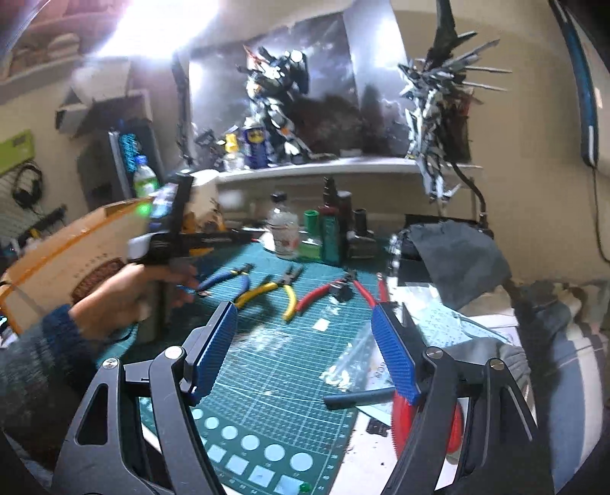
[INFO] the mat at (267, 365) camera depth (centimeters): 21.4
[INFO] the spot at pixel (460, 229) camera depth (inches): 10.4
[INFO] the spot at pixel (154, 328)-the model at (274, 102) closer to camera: spot at pixel (154, 328)
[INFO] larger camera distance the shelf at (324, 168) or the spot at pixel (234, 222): spot at pixel (234, 222)
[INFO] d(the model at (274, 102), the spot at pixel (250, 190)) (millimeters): 238
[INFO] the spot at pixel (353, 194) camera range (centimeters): 48.8
